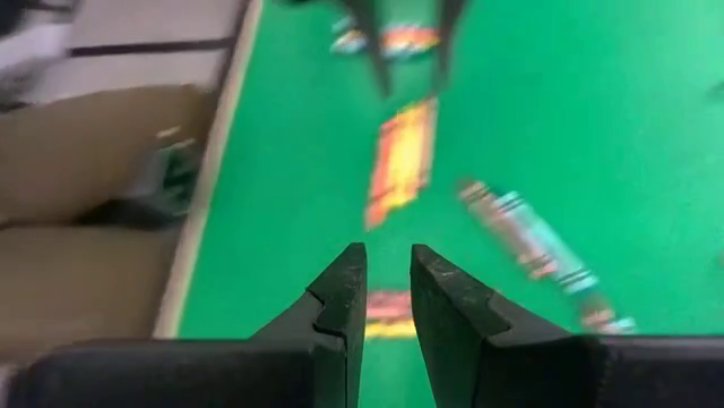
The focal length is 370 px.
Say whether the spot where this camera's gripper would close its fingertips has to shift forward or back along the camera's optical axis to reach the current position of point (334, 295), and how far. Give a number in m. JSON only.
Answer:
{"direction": "back", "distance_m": 0.037}

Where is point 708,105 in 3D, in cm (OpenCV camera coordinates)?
(25.8, -7.0, 26.9)

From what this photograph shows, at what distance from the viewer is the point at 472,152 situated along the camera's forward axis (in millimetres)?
286

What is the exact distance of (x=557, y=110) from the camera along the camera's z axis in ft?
0.95

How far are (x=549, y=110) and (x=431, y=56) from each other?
111 mm

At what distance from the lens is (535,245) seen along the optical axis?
249 mm

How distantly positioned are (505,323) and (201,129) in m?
0.34

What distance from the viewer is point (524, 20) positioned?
1.085 ft

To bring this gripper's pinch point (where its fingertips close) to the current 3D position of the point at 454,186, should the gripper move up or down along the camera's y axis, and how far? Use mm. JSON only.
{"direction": "up", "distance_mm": 29}

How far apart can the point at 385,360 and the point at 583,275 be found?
0.458 ft

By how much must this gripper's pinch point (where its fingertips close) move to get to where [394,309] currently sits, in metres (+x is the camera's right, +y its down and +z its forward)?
(0.013, 0.053, 0.133)

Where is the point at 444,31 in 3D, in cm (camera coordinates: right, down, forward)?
(5.0, -9.9, 21.5)

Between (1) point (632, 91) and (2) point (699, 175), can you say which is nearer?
(2) point (699, 175)

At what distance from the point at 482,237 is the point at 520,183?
0.05 meters

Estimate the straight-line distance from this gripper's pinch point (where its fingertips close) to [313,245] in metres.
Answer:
0.17

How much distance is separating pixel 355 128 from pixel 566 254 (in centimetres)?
18.4

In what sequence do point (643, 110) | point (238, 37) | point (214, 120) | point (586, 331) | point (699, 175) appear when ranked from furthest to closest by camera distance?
point (238, 37)
point (214, 120)
point (643, 110)
point (699, 175)
point (586, 331)

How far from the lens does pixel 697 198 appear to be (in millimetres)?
244

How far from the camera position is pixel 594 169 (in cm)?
26.4

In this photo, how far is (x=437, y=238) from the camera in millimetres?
263

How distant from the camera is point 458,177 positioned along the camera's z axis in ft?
0.92

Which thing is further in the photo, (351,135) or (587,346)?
(351,135)

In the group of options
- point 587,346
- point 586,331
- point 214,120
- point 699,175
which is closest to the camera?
point 587,346

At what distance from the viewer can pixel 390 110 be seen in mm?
314

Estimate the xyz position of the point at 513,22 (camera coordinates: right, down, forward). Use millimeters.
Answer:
(140, -162, 332)

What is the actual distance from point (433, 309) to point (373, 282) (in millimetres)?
176

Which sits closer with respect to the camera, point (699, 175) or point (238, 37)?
point (699, 175)
